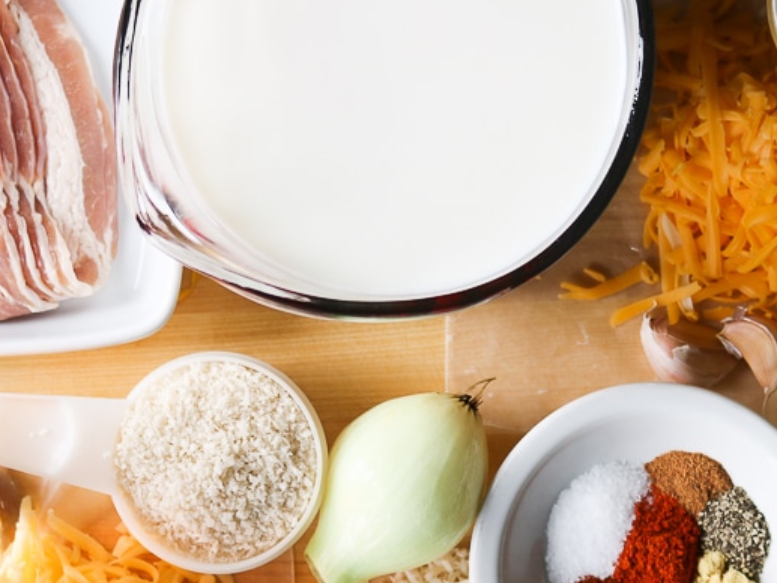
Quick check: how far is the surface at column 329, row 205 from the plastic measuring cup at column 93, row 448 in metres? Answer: Roughly 0.141 metres.
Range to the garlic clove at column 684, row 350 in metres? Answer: The camera is 0.484 metres from the garlic clove at column 684, row 350.
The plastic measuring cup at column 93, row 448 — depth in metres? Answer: It's about 0.479 metres away.
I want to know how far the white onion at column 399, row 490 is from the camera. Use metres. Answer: It's about 0.462 metres away.
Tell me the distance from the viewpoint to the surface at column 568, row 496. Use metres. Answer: That's 0.489 metres.
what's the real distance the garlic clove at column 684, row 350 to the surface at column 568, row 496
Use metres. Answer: Just about 0.062 metres.
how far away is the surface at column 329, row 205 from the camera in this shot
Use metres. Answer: It's roughly 0.394 metres from the lens.
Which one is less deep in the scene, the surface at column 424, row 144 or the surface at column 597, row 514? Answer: The surface at column 424, row 144 is closest.
